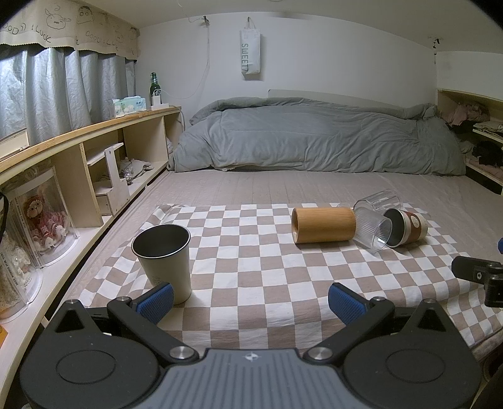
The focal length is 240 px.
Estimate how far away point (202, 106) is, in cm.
135.3
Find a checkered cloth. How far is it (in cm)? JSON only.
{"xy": [261, 288], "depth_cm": 36.9}
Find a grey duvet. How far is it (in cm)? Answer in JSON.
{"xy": [301, 134], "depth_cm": 112.6}
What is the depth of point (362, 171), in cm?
114.1
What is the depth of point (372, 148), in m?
1.148
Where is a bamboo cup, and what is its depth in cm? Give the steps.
Location: (313, 225)
Opposite edges: (323, 207), (323, 241)
Size in the image = 241 - 207 = 34 px
True size ≈ 6.7 cm
Distance = focal length × true size / size in the image = 240 × 6.7 / 34 = 47.3 cm
